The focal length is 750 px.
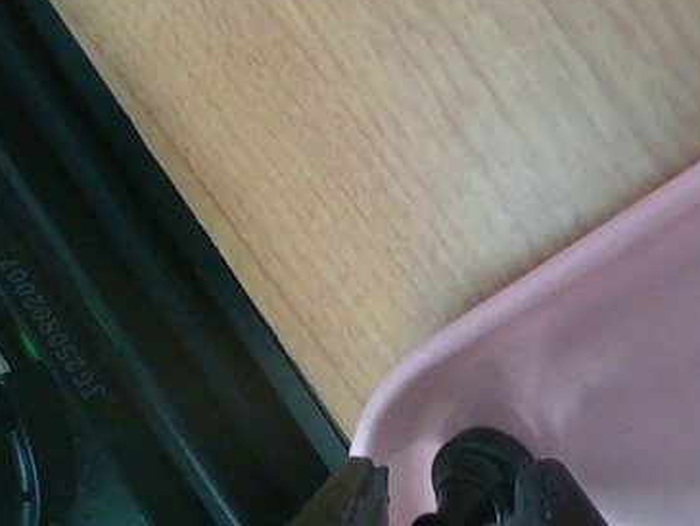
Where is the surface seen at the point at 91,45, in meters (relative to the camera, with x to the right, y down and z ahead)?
(-0.042, -0.036, 0.128)

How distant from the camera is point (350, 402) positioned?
120 millimetres

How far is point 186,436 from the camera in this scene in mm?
148

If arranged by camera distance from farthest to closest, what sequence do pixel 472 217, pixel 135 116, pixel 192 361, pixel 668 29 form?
pixel 192 361, pixel 135 116, pixel 472 217, pixel 668 29

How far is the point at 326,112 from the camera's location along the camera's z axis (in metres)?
0.104

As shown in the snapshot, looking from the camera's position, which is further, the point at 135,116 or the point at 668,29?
the point at 135,116

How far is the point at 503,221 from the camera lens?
9.4 centimetres

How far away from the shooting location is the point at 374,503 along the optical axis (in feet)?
0.286

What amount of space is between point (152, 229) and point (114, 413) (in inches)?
1.58

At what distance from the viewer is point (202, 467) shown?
0.148 metres

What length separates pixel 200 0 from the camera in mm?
111

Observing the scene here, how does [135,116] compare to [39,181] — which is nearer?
[135,116]

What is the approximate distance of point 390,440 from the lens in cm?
10.2

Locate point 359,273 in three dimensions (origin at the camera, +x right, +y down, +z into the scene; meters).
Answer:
(0.002, 0.001, 0.110)

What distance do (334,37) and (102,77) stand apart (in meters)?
0.048

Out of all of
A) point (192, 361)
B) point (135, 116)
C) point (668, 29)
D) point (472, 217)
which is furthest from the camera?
point (192, 361)

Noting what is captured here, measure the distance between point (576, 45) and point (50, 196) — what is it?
109 mm

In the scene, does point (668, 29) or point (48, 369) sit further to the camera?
point (48, 369)

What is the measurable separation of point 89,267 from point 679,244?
0.372 feet

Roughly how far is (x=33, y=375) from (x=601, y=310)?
116mm

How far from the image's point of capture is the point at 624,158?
0.082 metres

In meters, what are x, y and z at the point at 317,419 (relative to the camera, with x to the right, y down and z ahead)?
(-0.005, 0.027, 0.132)
